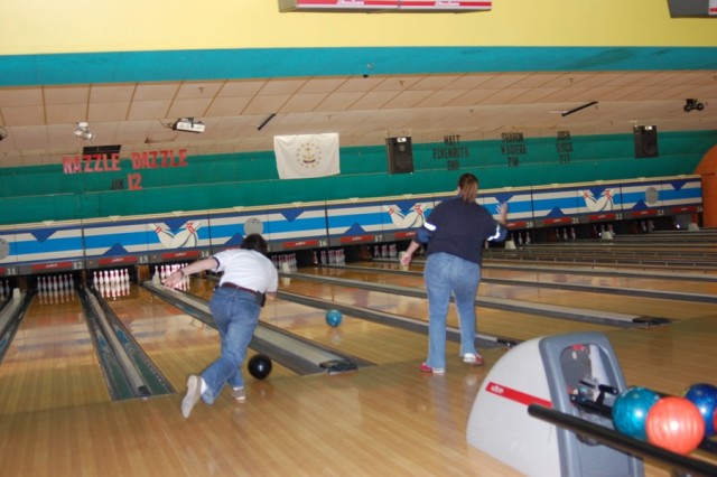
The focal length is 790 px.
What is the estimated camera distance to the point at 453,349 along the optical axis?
18.2 feet

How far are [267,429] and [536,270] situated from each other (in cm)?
724

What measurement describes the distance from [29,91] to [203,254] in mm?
7162

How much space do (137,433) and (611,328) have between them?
11.9 feet

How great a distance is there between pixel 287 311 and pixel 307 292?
1755 mm

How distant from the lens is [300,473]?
10.1 ft

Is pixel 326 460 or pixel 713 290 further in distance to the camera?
pixel 713 290

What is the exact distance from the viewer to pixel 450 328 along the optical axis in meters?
6.30

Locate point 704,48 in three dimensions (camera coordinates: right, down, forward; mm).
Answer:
(2548, -1400, 5844)

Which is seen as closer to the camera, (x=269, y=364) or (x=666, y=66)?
(x=269, y=364)

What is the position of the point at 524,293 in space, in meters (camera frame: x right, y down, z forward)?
(1.74, 0.58, 8.28)

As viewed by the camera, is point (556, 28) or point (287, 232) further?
point (287, 232)

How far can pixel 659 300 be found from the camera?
707cm

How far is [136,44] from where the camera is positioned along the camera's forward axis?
4.29m

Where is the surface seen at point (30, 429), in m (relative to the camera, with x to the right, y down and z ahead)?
(-1.68, 0.98, 4.06)

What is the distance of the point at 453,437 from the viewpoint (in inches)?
132

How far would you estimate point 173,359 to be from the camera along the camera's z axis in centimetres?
600

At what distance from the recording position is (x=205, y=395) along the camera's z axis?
3.88 metres

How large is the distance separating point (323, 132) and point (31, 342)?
5.08 metres

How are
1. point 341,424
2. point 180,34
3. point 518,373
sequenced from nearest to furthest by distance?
point 518,373, point 341,424, point 180,34

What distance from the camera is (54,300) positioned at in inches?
451

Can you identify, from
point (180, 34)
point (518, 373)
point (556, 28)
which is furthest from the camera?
point (556, 28)

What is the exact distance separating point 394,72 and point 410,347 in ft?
6.60
